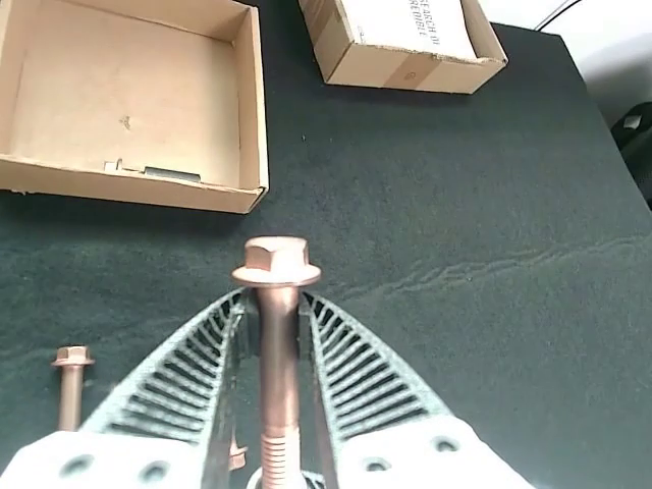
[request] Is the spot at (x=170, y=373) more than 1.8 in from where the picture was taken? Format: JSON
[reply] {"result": true}
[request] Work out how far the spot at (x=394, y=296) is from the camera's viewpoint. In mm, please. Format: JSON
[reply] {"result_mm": 336}
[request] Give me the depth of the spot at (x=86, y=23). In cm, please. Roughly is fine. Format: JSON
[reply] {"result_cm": 29}
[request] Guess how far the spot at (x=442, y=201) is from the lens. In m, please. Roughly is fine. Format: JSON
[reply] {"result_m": 0.39}
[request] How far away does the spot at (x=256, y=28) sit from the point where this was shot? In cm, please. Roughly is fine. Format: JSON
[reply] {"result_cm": 31}
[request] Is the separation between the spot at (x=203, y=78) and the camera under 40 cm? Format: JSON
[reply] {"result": true}
